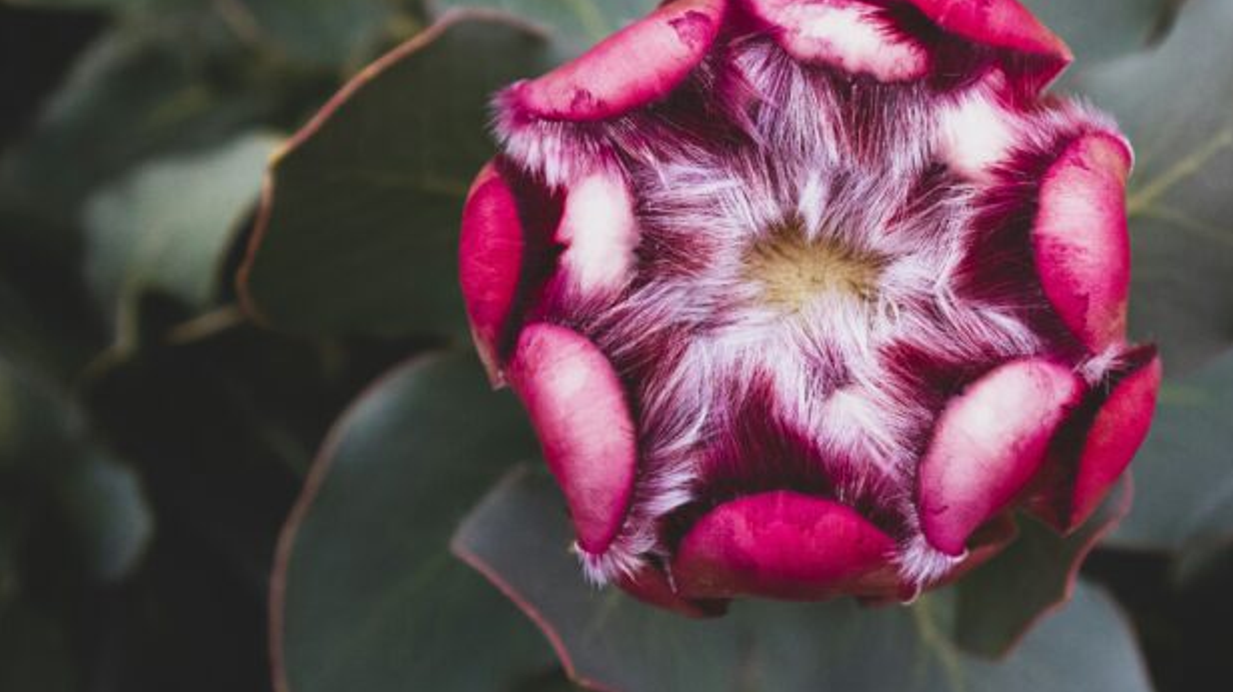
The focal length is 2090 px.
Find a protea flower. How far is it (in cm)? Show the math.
Location: (809, 281)
Opposite edges: (465, 243), (1147, 349)
Apparent span = √((1147 - 465)² + (349 - 243)²) = 690 px
Physical span ≈ 8.5 cm
Distance = focal length × physical span / apparent span = 2090 × 8.5 / 690 = 25.7 cm
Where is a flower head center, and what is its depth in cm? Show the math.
Location: (807, 269)
Opposite edges: (743, 263), (881, 273)
Apparent span = √((881 - 743)² + (273 - 263)²) = 138 px
Physical span ≈ 1.8 cm
Distance = focal length × physical span / apparent span = 2090 × 1.8 / 138 = 27.3 cm
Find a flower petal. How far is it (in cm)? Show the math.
Location: (579, 429)
Opposite edges: (547, 323), (611, 545)
Apparent span = √((611 - 547)² + (545 - 323)²) = 231 px
Physical span ≈ 2.7 cm
Distance = focal length × physical span / apparent span = 2090 × 2.7 / 231 = 24.4 cm
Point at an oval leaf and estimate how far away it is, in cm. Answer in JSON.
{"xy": [397, 573], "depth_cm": 32.6}
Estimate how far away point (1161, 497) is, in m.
0.327
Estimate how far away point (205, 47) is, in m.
0.430
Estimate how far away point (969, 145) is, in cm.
26.0
